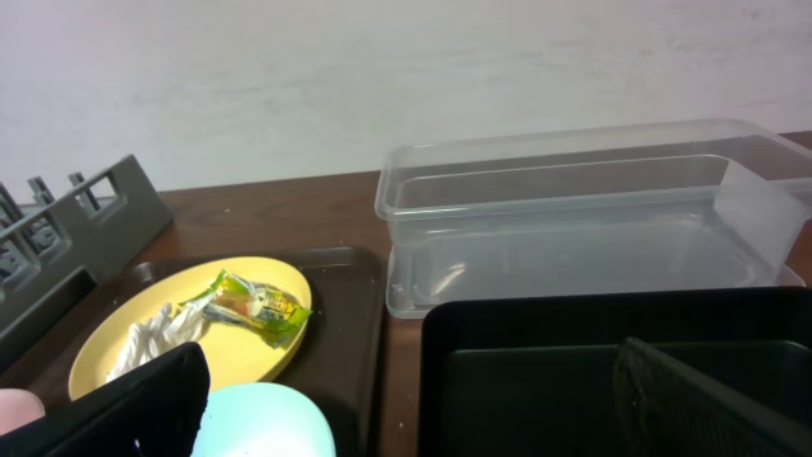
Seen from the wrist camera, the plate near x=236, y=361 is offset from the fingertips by 13 centimetres left.
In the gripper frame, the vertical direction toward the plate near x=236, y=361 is down.
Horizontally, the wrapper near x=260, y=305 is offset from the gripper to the left.
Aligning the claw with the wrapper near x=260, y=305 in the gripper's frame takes 12 centimetres left and 14 centimetres down.
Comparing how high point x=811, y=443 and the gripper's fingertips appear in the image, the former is lower.
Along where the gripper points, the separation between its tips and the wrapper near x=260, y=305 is 22 centimetres.
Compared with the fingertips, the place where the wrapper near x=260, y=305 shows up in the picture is higher.
